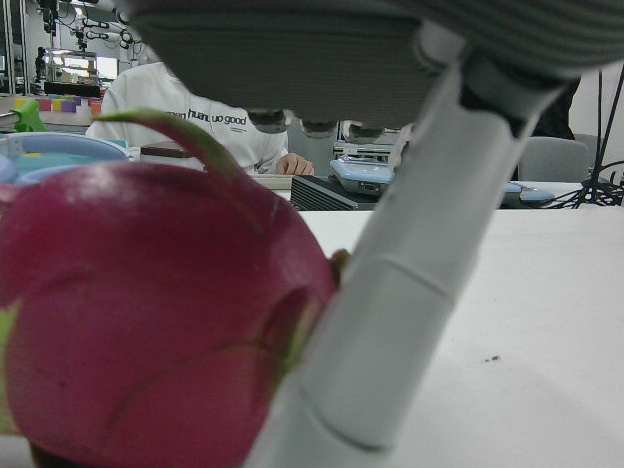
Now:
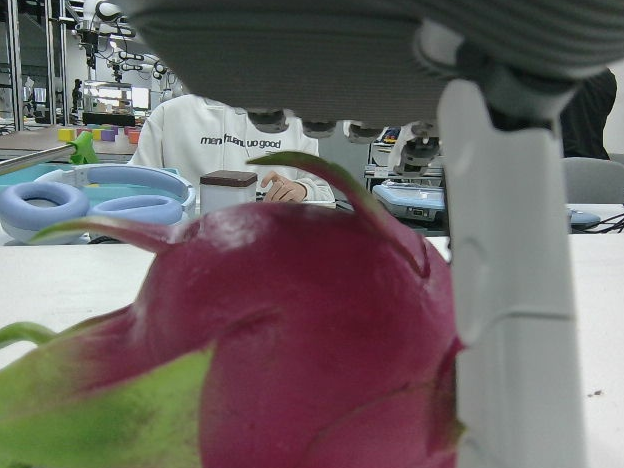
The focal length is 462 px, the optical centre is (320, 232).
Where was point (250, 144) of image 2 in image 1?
[215, 119]
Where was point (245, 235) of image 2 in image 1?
[77, 194]
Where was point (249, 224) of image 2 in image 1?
[87, 181]
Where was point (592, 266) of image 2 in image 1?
[526, 240]
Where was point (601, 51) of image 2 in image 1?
on the gripper
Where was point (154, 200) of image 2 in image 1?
hidden
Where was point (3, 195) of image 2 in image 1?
out of view
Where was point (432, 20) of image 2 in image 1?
on the gripper
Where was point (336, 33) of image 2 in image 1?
on the gripper
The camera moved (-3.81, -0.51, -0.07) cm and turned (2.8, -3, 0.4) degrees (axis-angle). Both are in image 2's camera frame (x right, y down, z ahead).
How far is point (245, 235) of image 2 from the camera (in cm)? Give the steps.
Same point in image 1: (77, 194)
Lens distortion: small
Without the rotation = (77, 194) rotated by (-2.8, 3, -0.4) degrees = (108, 219)
Parallax in x = 108 - 245 = -137 px
Pixels from centre = 108 - 320 = -212 px
Depth = (focal length · move right - pixels from centre · move ahead) / parallax = (462 · (-3.81) - (-212) · (-0.07)) / (-137) = (-1760.22 - 14.84) / (-137) = -1775.06 / (-137) = 13.0 cm
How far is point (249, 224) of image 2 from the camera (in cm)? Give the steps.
Same point in image 1: (87, 181)
Lens distortion: small
Without the rotation = (87, 181) rotated by (-2.8, 3, -0.4) degrees = (117, 206)
Parallax in x = 117 - 249 = -132 px
Pixels from centre = 117 - 320 = -203 px
Depth = (focal length · move right - pixels from centre · move ahead) / parallax = (462 · (-3.81) - (-203) · (-0.07)) / (-132) = (-1760.22 - 14.21) / (-132) = -1774.43 / (-132) = 13.4 cm
